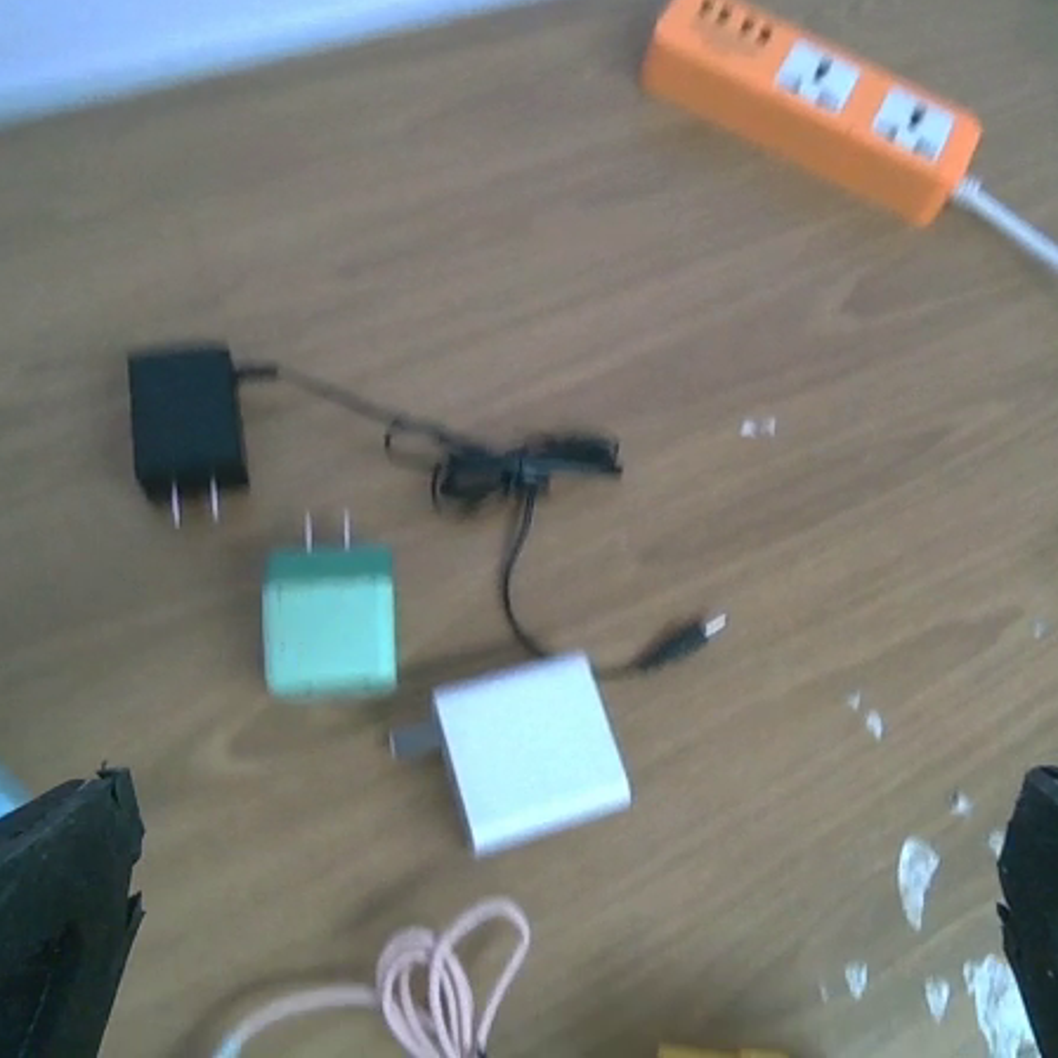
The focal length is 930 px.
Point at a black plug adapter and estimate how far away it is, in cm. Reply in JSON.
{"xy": [187, 414], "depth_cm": 31.4}
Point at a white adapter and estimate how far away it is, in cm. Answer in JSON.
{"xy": [523, 738], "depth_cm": 28.3}
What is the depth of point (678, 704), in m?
0.324
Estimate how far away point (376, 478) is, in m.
0.343
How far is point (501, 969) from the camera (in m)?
0.281
